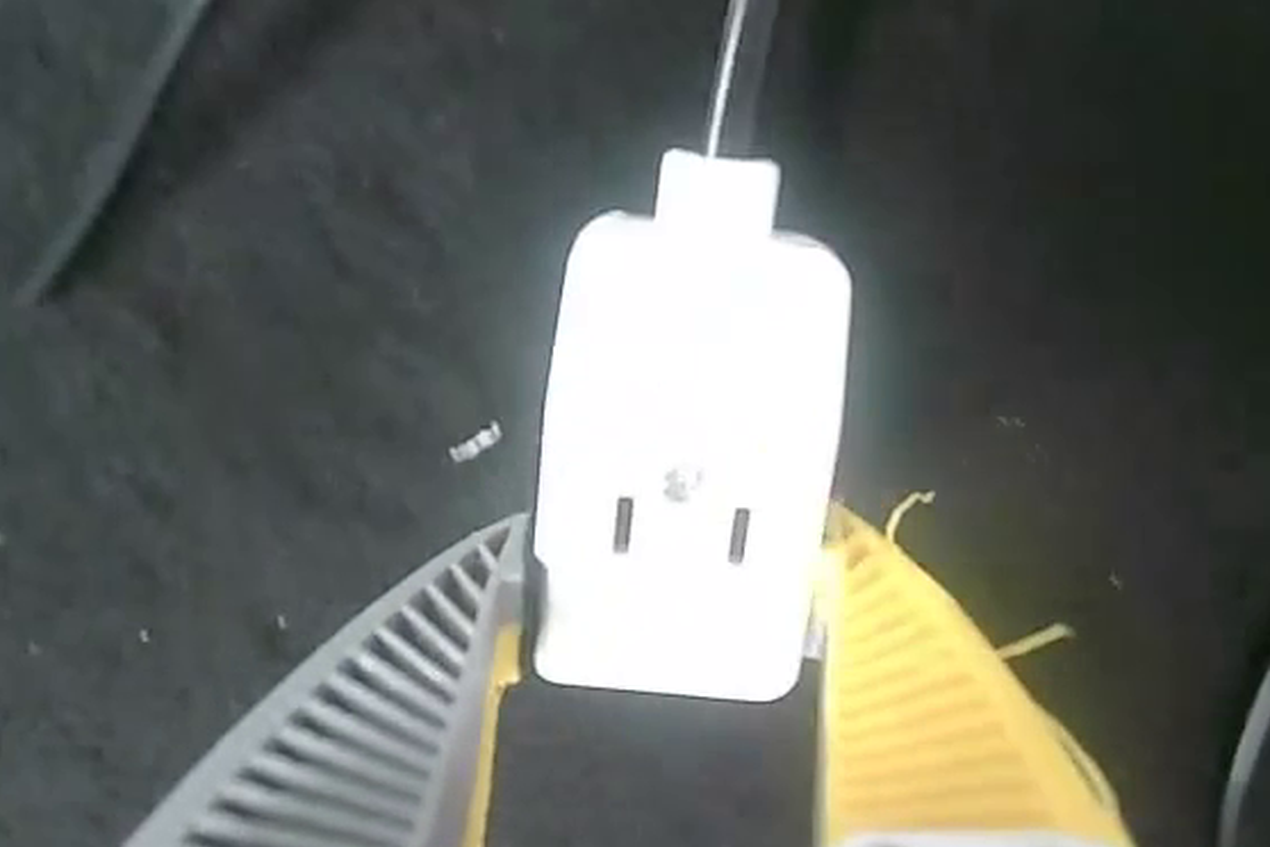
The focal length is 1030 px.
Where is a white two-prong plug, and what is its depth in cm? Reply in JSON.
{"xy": [695, 388], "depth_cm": 11.2}
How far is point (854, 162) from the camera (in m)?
0.11
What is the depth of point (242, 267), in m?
0.13
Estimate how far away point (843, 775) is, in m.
0.09
